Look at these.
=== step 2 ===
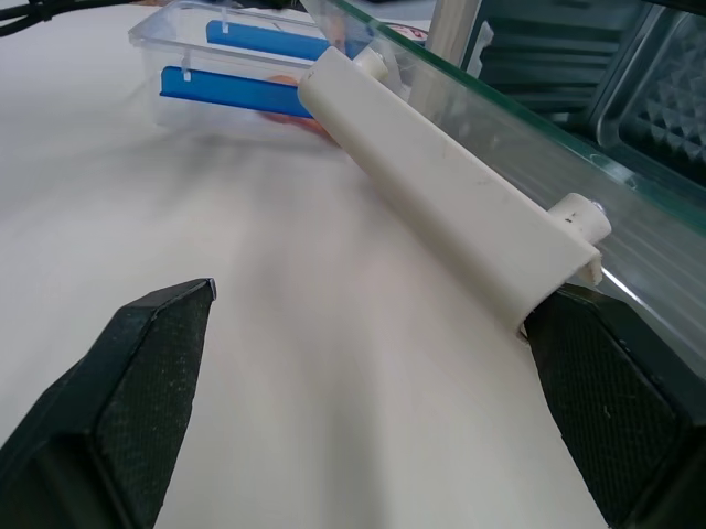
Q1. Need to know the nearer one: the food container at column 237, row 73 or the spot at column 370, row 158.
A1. the spot at column 370, row 158

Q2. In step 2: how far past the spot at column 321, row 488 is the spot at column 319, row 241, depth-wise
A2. 11.1 cm

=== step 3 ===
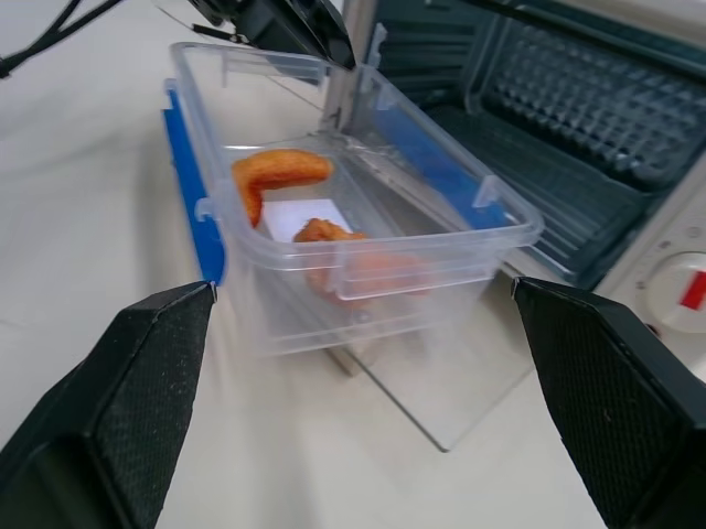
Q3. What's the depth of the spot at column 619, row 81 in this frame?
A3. 36.9 cm

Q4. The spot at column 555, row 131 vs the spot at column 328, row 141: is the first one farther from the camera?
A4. yes

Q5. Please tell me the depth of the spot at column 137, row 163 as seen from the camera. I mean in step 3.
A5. 33.3 cm

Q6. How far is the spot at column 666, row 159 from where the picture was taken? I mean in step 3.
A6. 36.3 cm

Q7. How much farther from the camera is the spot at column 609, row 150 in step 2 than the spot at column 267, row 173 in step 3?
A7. 9.7 cm

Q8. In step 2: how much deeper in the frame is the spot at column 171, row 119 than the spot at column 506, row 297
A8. 25.4 cm

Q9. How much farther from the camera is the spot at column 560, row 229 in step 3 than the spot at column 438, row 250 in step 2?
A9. 22.0 cm

